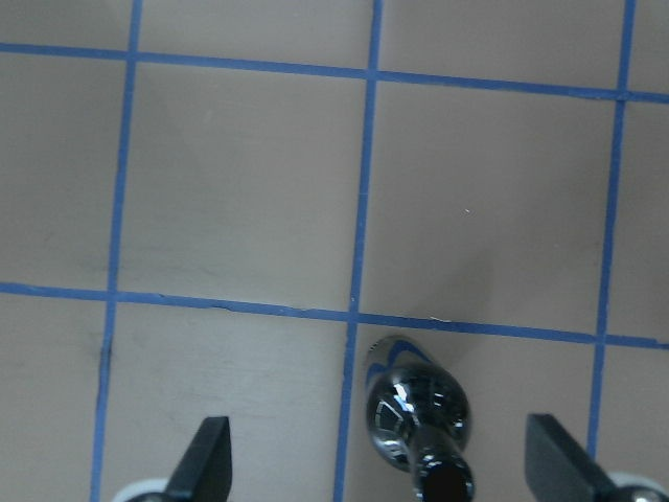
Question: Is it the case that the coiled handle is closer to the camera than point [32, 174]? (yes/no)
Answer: I don't see the coiled handle anywhere in the frame.

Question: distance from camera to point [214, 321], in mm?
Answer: Point [214, 321] sits about 480mm away.

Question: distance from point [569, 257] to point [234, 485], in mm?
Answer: Around 398mm.

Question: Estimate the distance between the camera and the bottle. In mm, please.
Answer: I'd estimate 305mm.

